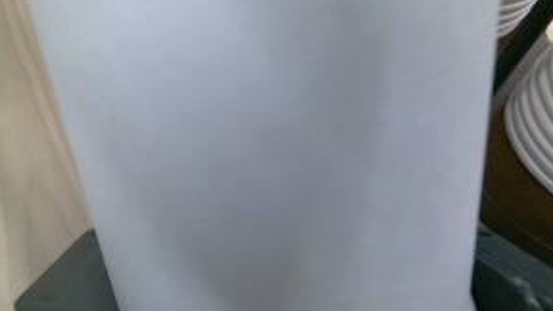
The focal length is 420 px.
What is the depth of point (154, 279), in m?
0.060
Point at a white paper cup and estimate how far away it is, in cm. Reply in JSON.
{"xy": [275, 110], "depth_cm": 4.5}
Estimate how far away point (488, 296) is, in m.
0.076
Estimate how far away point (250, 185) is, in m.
0.049
